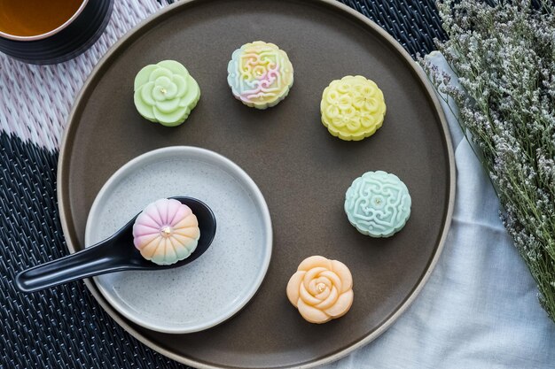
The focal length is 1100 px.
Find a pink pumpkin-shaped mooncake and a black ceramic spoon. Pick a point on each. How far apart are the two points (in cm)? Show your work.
Pink pumpkin-shaped mooncake: pixel (166, 232), depth ≈ 74.9 cm
Black ceramic spoon: pixel (113, 254), depth ≈ 76.6 cm
Difference in the image plane ≈ 4.2 cm
Depth difference = 76.6 − 74.9 = 1.7 cm
Total distance = √(difference in the image plane² + depth difference²) = √(4.2² + 1.7²) = 4.5 cm
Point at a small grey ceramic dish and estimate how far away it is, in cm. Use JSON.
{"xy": [211, 270], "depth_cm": 78.3}
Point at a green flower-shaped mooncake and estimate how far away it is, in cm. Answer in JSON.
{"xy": [166, 93], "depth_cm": 77.4}
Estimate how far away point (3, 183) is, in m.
0.822
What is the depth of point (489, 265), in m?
0.796
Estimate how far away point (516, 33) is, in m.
0.753
